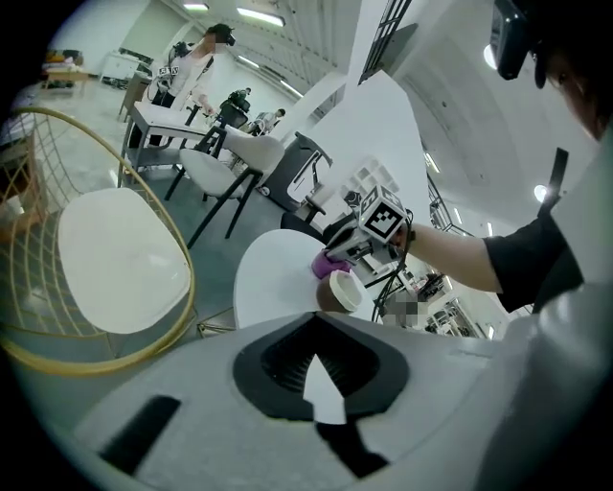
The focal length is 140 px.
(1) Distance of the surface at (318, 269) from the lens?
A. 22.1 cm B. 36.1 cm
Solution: B.
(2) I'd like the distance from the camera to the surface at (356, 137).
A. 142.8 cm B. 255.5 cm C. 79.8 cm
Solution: B.
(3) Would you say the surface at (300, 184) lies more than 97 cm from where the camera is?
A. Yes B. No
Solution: A.
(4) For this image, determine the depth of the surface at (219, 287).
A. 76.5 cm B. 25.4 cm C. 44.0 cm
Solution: A.
